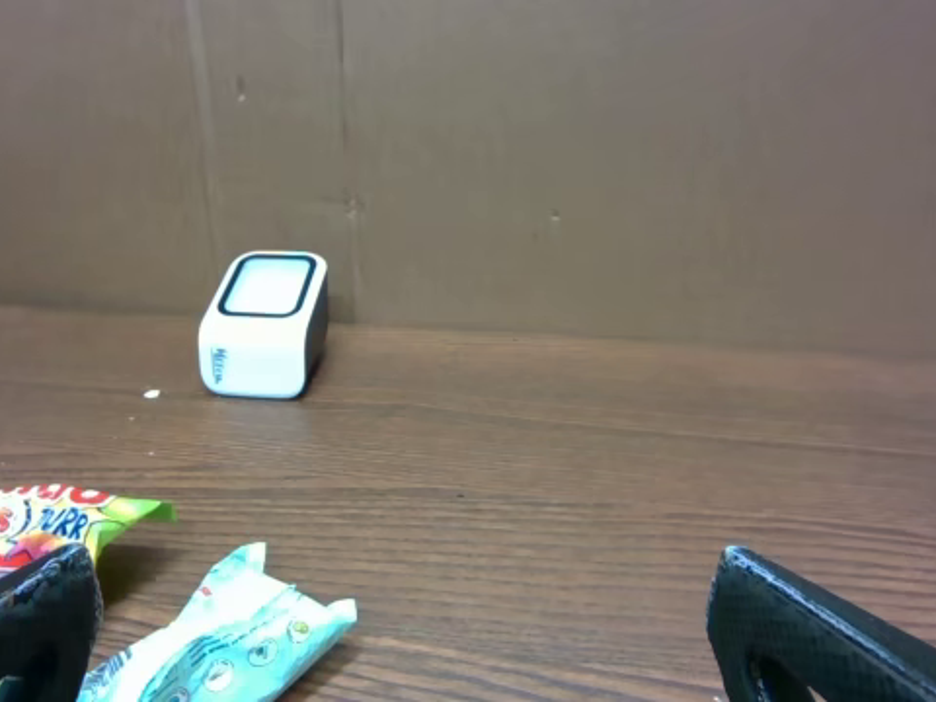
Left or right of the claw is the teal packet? left
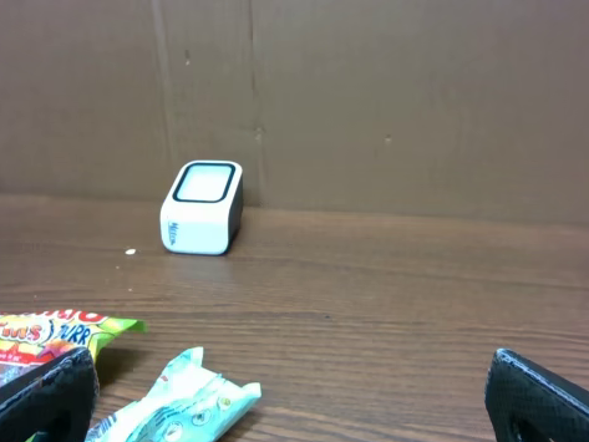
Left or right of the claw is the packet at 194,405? left
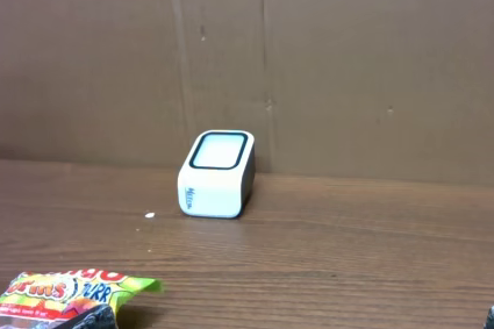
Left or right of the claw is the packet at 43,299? left
